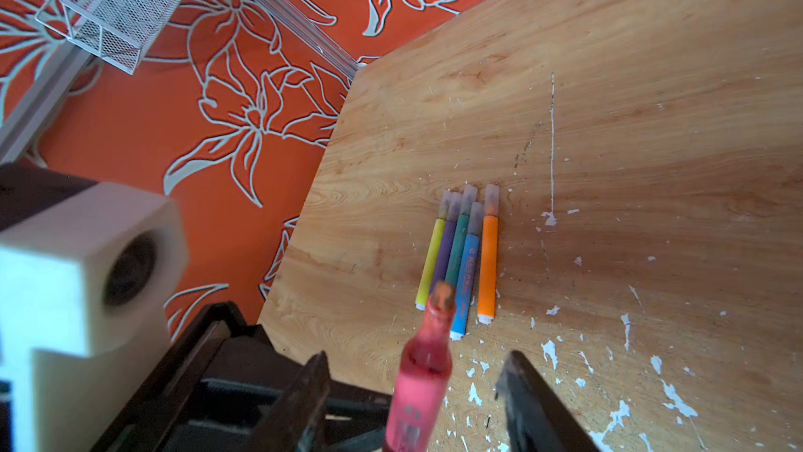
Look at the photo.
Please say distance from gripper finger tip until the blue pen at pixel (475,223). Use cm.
approx. 25.9 cm

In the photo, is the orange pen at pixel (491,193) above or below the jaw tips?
above

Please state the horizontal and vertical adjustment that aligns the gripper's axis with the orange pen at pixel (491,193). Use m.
0.085 m right, 0.073 m down

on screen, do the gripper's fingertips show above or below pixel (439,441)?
above

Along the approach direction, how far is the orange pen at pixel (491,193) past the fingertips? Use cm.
approx. 24.3 cm

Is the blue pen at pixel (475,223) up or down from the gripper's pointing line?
down

